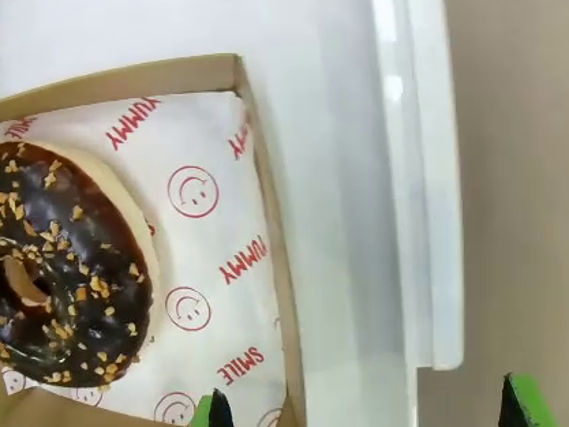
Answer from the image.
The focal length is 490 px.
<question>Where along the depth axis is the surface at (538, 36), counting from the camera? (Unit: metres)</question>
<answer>Somewhere near 0.141m.</answer>
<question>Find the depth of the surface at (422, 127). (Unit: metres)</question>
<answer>Around 0.128m.</answer>
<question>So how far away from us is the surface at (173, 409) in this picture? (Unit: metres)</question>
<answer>0.191m or so.</answer>
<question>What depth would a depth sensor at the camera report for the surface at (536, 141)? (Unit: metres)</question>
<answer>It's 0.151m away.</answer>
